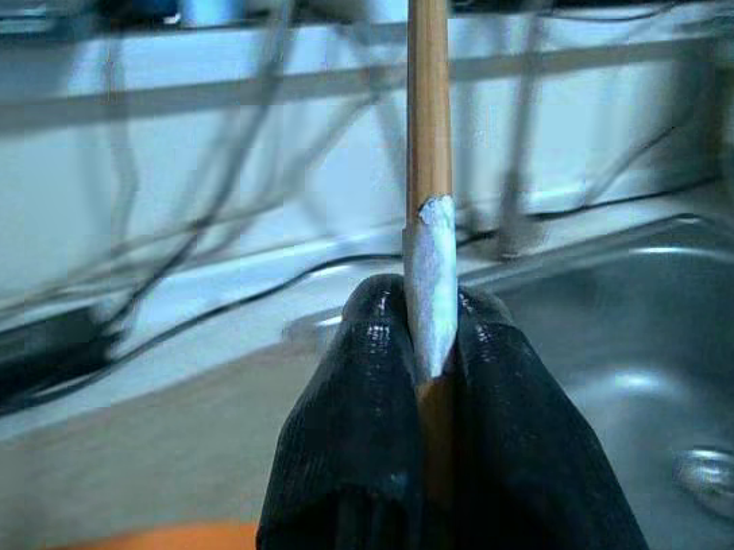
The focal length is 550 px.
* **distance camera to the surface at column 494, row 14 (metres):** 0.46
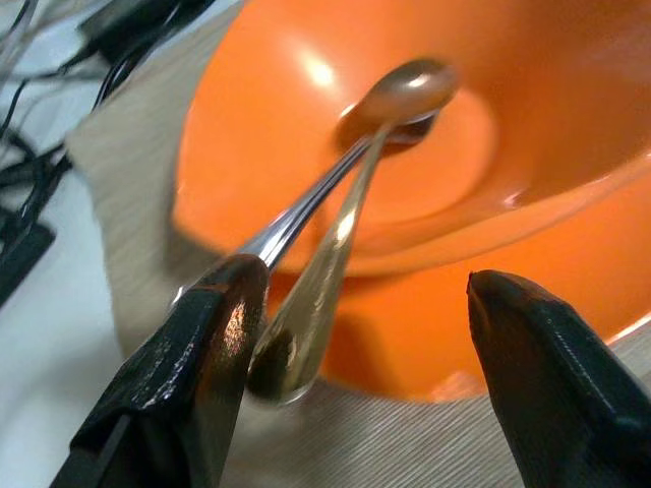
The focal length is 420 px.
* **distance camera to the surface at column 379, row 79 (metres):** 0.22
